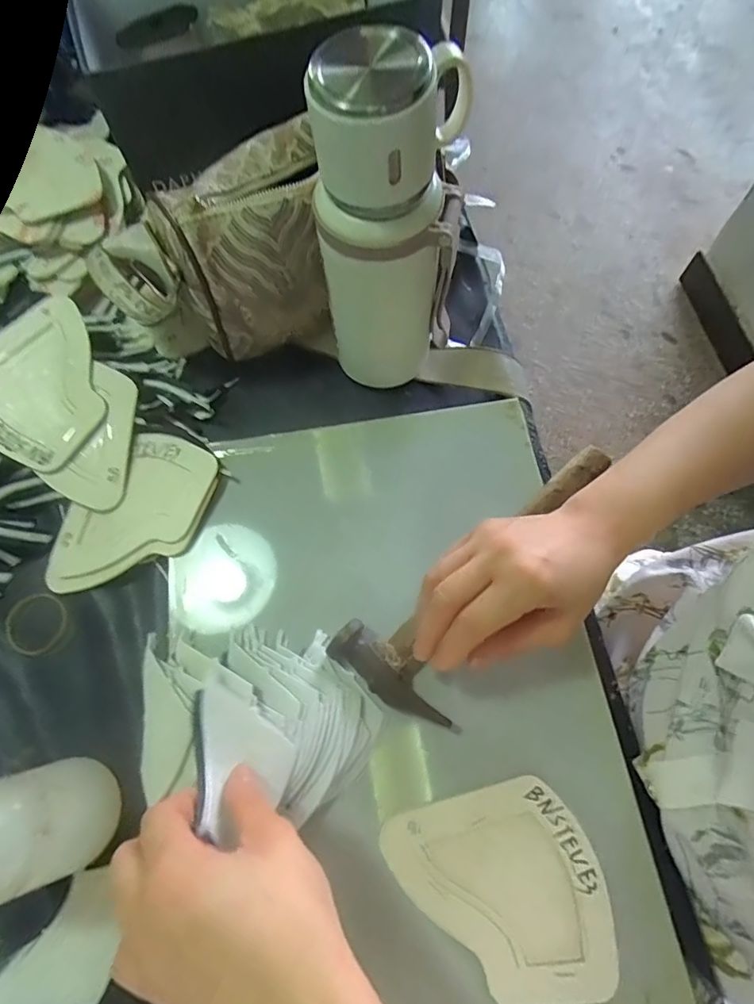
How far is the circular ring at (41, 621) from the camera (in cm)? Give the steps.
Endpoints: (37, 592), (37, 657)
Physical size ≈ 4.8 cm
Apparent size = 657 − 592 = 65 px
Focal length ≈ 520 px
Distance from the camera = focal length × physical size ÷ apparent size = 520 × 4.8 ÷ 65 = 38.4 cm
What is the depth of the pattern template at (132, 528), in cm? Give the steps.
Endpoints: (199, 447), (60, 595)
Physical size ≈ 15.7 cm
Apparent size = √((199 − 60)² + (595 − 447)²) = 203 px
Distance from the camera = focal length × physical size ÷ apparent size = 520 × 15.7 ÷ 203 = 40.2 cm
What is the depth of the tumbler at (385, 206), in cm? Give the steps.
Endpoints: (385, 25), (385, 389)
Physical size ≈ 25.2 cm
Apparent size = 389 − 25 = 364 px
Distance from the camera = focal length × physical size ÷ apparent size = 520 × 25.2 ÷ 364 = 36.0 cm
